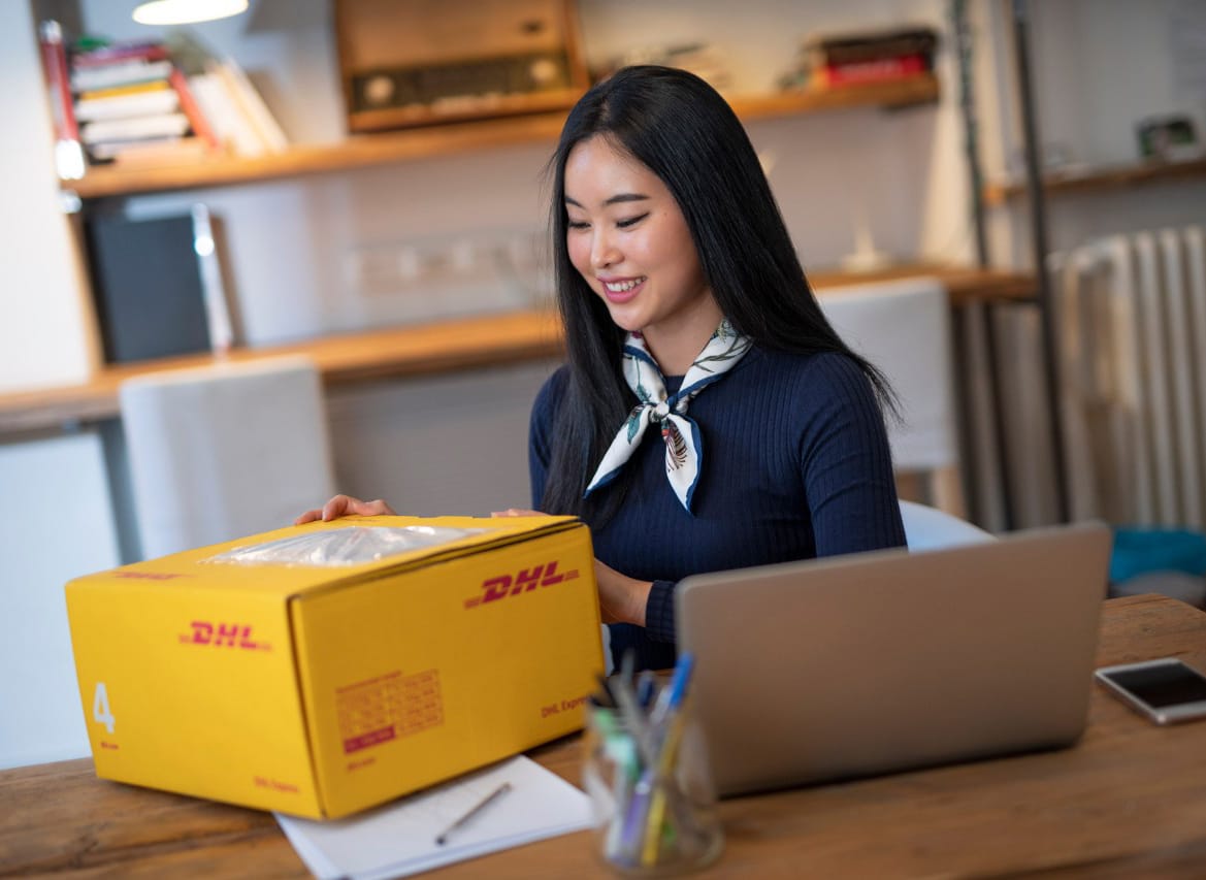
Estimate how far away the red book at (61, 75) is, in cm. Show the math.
Opposite edges: (49, 20), (66, 140)
Actual span across the view ≈ 28.3 cm
Span in the image = sqrt((66 - 49)^2 + (140 - 20)^2) = 121 px
Focal length ≈ 1350 px
Distance = focal length * actual span / span in the image = 1350 * 28.3 / 121 = 315.7 cm
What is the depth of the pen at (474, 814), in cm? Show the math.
Opposite edges: (434, 844), (509, 782)
Actual span across the view ≈ 7.2 cm
Span in the image = sqrt((509 - 434)^2 + (844 - 782)^2) = 97 px
Distance = focal length * actual span / span in the image = 1350 * 7.2 / 97 = 100.2 cm
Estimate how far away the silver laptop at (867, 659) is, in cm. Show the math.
Opposite edges: (692, 689), (1099, 632)
Actual span across the view ≈ 28.9 cm
Span in the image = sqrt((1099 - 692)^2 + (689 - 632)^2) = 411 px
Distance = focal length * actual span / span in the image = 1350 * 28.9 / 411 = 94.9 cm
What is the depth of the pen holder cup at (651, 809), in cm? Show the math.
Opposite edges: (685, 711), (684, 872)
Actual span across the view ≈ 10.3 cm
Span in the image = sqrt((685 - 684)^2 + (872 - 711)^2) = 161 px
Distance = focal length * actual span / span in the image = 1350 * 10.3 / 161 = 86.4 cm
